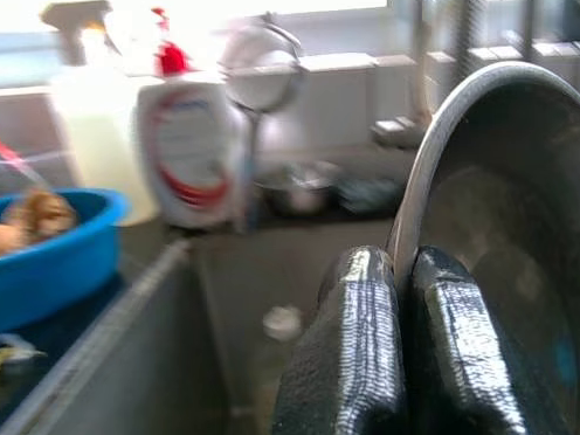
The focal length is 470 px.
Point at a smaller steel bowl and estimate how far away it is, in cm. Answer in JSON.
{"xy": [298, 188], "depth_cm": 43.7}
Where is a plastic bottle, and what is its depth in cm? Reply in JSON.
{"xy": [92, 95], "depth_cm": 42.3}
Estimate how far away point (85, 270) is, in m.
0.318
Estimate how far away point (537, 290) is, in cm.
18.6
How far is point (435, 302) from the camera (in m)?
0.073
